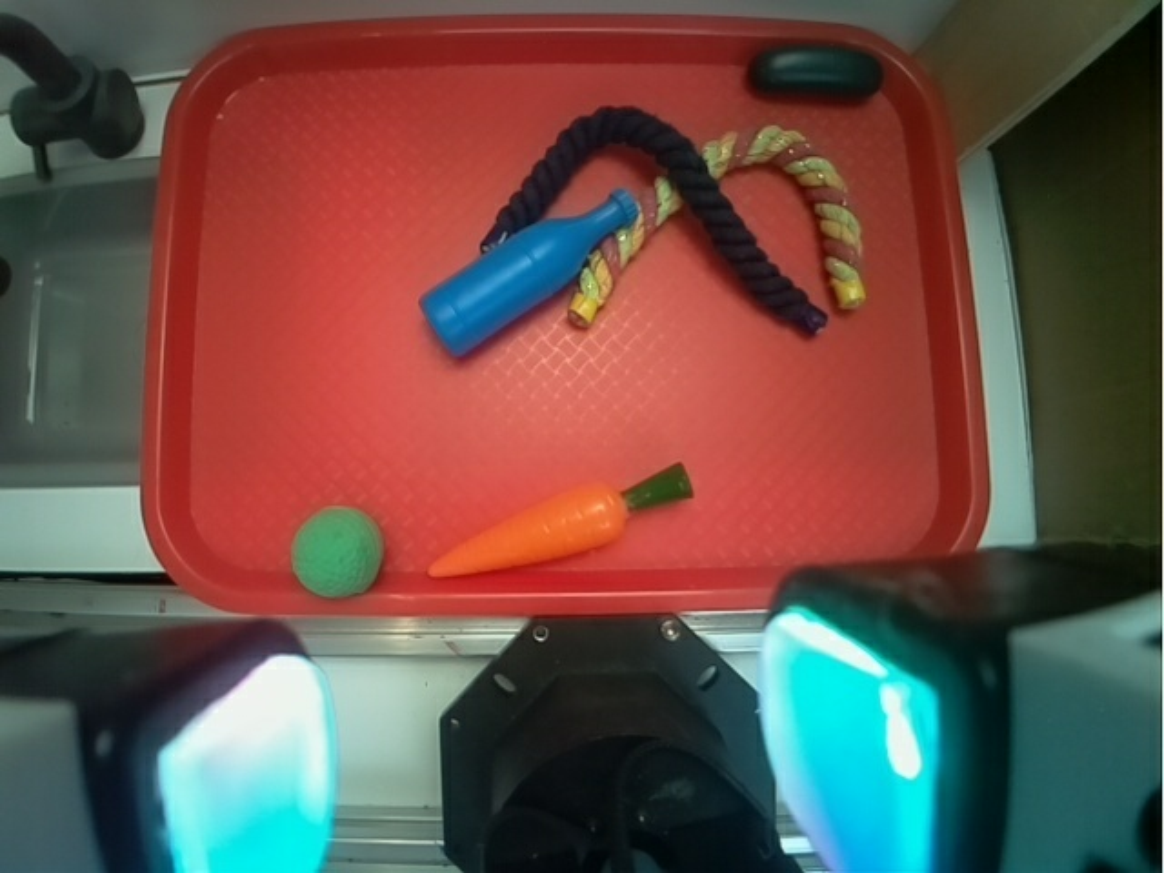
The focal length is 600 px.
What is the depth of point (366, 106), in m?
0.293
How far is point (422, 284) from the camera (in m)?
0.286
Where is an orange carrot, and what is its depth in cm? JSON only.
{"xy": [546, 530], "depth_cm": 26.1}
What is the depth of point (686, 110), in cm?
29.9
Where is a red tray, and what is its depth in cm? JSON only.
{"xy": [275, 362], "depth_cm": 28.1}
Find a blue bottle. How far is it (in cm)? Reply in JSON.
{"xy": [522, 277], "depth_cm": 25.9}
